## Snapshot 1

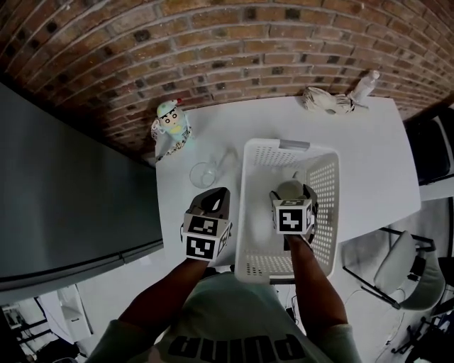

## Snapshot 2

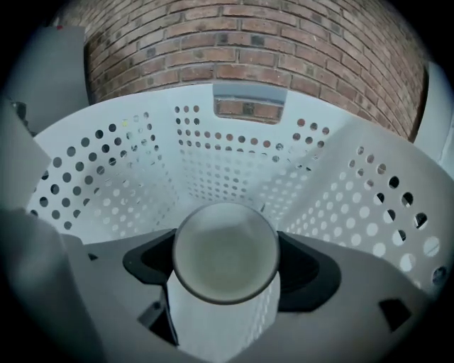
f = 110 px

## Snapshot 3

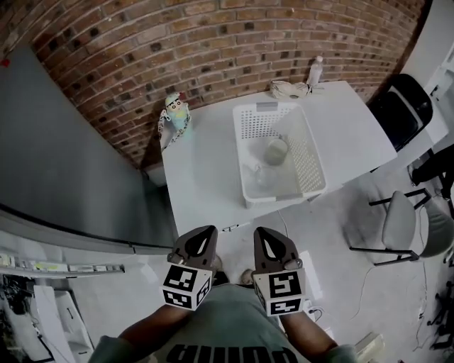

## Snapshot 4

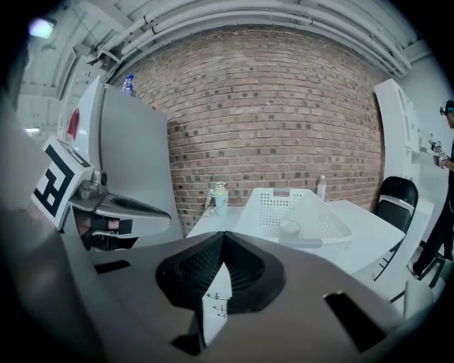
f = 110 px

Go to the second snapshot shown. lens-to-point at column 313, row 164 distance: 110 millimeters
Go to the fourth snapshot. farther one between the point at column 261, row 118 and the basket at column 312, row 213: the point at column 261, row 118
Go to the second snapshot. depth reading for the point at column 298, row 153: 111 millimeters
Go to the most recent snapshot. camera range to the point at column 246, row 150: 719 millimeters
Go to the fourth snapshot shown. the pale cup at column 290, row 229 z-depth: 357 millimeters
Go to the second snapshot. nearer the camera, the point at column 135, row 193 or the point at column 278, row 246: the point at column 278, row 246
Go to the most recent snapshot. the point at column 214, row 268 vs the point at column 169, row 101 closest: the point at column 214, row 268
